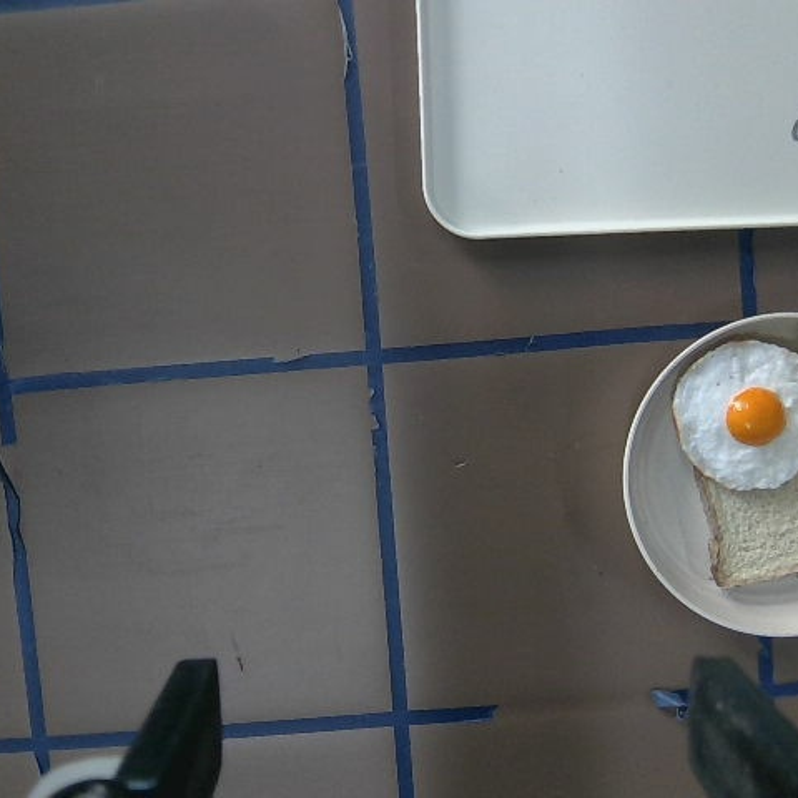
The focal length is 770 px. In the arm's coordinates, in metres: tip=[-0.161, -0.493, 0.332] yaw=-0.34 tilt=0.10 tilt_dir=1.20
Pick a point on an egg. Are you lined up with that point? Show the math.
Egg: pixel (747, 403)
Spot straight below the gripper: (411, 484)
Offset right in the picture ≈ 0.198 m
Offset up in the picture ≈ 0.049 m
Picture right, in the arm's axes = (cos(yaw), sin(yaw)) = (cos(-0.34), sin(-0.34)) = (0.943, -0.333)
Picture up, in the arm's axes = (-sin(yaw), cos(yaw)) = (0.333, 0.943)
Move = offset right · picture right + offset up · picture up = 0.198 · (0.943, -0.333) + 0.049 · (0.333, 0.943) = (0.203, -0.020) m
Target = tip + move = (-0.161, -0.493) + (0.203, -0.020) = (0.042, -0.513) m
Length of the move = √(0.203² + (-0.020)²) = 0.204 m
Lined up (within 0.02 m)? 0.204 ≥ 0.02, so no
